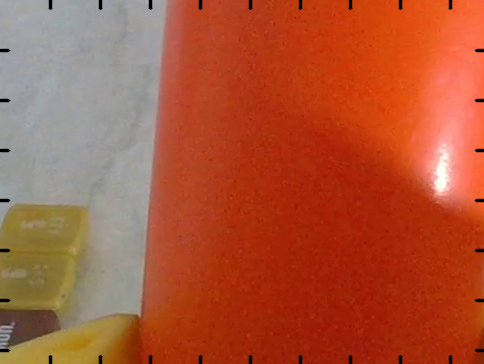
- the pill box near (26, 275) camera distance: 25.5 cm
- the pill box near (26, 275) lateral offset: 12.7 cm to the left
